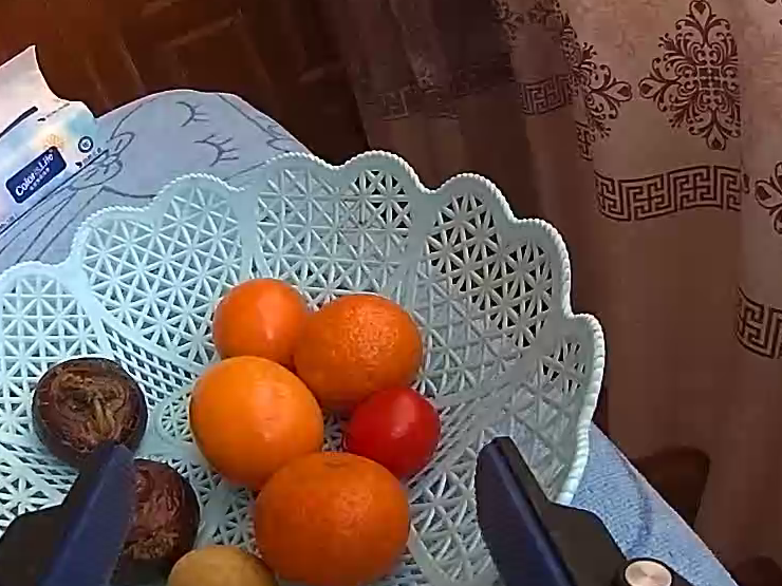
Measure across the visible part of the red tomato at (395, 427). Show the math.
Real span ≈ 2.5 cm
Edge pixels: (355, 407), (435, 448)
Span in pixels = √((435 - 355)² + (448 - 407)²) = 90 px
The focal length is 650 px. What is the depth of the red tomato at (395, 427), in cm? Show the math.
Distance = focal length · real span / span in pixels = 650 · 2.5 / 90 = 18.1 cm
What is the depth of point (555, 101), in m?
0.823
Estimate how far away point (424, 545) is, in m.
0.152
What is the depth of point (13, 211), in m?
0.439
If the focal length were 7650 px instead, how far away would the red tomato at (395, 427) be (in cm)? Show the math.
Distance = focal length · real span / span in pixels = 7650 · 2.5 / 90 = 212.5 cm
